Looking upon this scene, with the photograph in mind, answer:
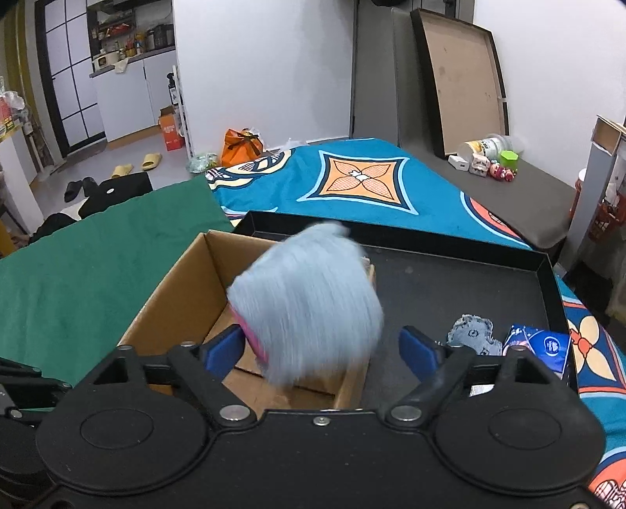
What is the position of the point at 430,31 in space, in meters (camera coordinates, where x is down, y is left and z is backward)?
(-0.577, -0.276, -0.539)

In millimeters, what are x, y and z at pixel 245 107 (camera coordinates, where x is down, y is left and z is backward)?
(-745, 377, -1274)

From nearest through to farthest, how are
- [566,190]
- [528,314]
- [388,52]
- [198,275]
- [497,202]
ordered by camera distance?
[198,275] → [528,314] → [497,202] → [566,190] → [388,52]

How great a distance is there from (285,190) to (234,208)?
0.089 m

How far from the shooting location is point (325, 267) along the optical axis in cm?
11.5

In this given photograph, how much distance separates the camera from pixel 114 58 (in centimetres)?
149.5

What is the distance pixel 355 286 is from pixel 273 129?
4.895ft

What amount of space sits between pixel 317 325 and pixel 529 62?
38.06 inches

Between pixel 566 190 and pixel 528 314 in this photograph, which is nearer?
pixel 528 314

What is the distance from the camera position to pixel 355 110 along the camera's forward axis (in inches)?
59.96

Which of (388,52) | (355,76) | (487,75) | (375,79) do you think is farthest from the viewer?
(355,76)

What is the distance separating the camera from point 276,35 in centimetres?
108.7

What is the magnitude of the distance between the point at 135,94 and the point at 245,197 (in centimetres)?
228.0

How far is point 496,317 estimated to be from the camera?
0.276 metres

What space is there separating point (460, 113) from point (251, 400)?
2.555ft

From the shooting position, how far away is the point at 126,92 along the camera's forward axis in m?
1.707

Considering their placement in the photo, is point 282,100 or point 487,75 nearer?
point 487,75

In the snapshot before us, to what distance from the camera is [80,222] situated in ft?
1.430

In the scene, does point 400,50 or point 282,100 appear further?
point 282,100

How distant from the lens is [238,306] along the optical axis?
0.113 metres

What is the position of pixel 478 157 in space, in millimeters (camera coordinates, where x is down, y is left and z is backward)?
(-235, -365, -583)

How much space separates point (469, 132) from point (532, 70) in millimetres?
331

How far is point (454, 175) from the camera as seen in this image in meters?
0.589
